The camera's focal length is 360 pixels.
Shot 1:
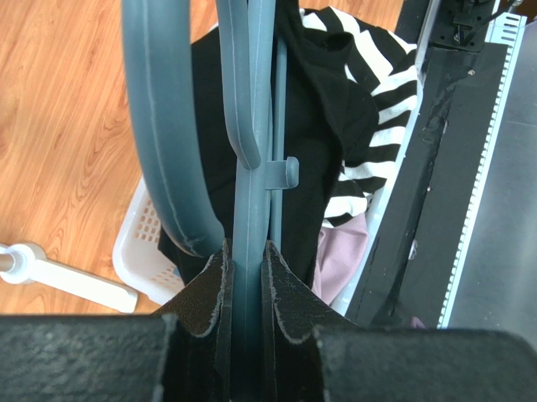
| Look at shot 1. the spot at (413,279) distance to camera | 476 millimeters |
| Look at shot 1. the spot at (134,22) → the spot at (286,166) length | 86 millimeters |
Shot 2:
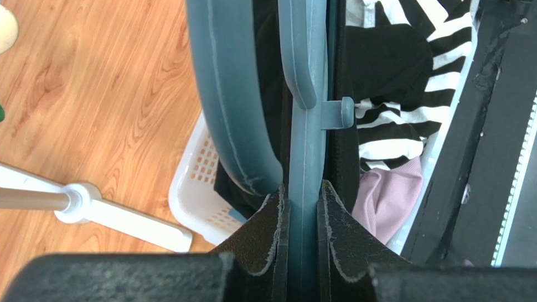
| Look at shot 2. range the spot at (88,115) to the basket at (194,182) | 257 millimeters |
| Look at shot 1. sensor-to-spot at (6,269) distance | 469 millimeters |
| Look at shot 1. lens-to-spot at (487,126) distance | 502 millimeters |
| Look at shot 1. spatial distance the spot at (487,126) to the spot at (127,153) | 510 millimeters |
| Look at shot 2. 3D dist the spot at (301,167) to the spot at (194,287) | 89 millimeters |
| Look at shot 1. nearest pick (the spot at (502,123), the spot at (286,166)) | the spot at (286,166) |
